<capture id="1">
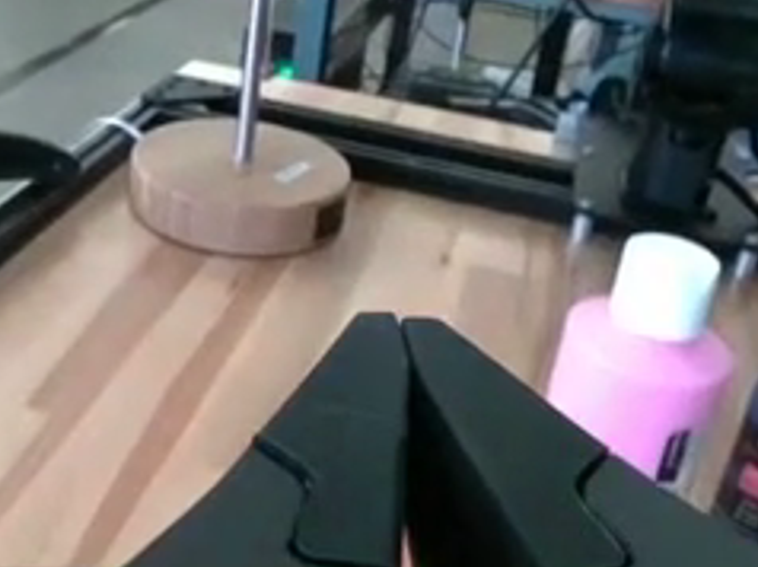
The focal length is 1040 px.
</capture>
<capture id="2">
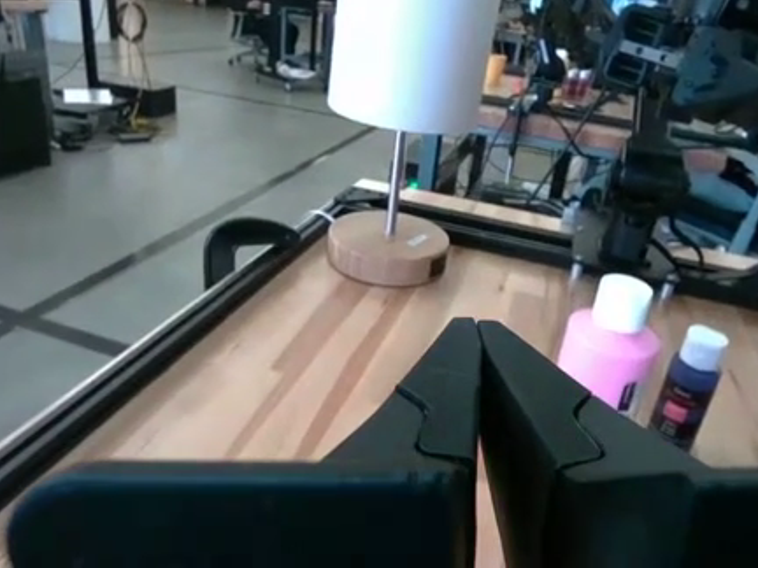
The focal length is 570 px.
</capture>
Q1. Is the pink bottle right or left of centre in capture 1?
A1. right

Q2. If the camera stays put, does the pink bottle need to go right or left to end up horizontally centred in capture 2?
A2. left

